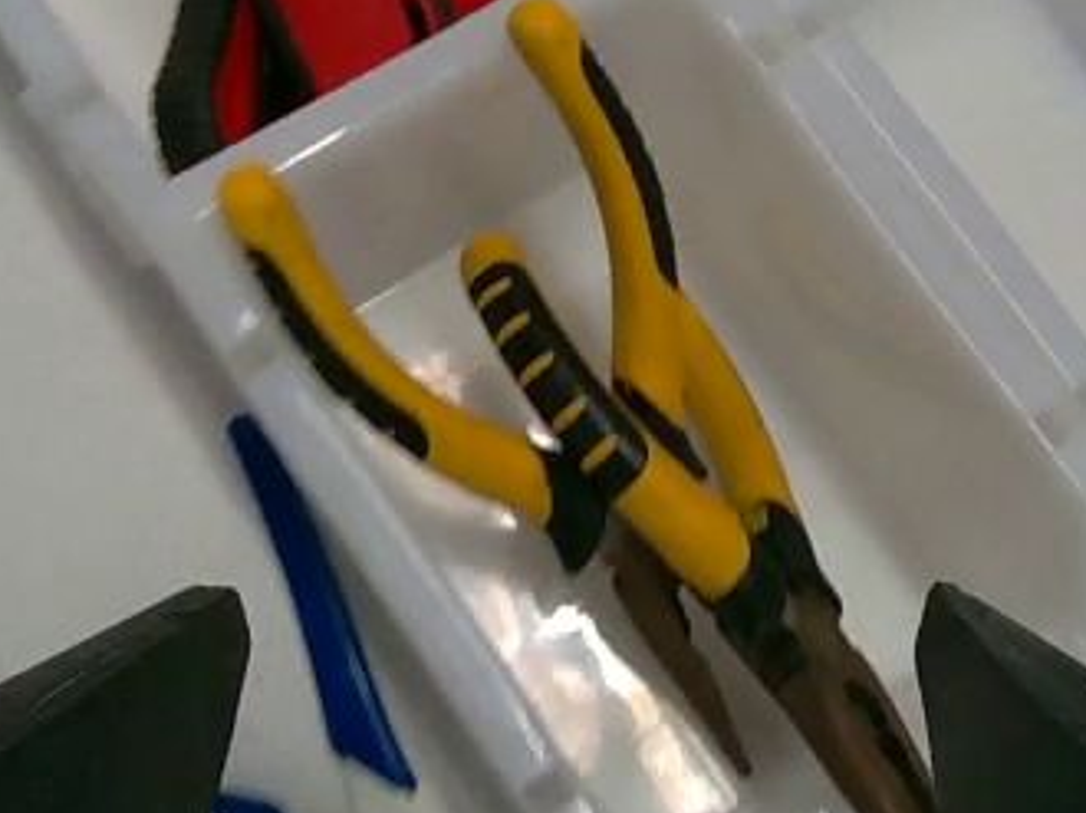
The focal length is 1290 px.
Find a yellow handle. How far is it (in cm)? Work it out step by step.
Pixel: (495, 462)
Endpoints: (222, 197), (530, 521)
Size in pixels = √((530 - 222)² + (521 - 197)²) = 447 px
True size ≈ 8.0 cm
Distance from the camera = focal length · true size / size in pixels = 1290 · 8.0 / 447 = 23.1 cm
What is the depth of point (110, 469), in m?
0.294
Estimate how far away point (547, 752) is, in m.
0.210
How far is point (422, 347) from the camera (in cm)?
30.2
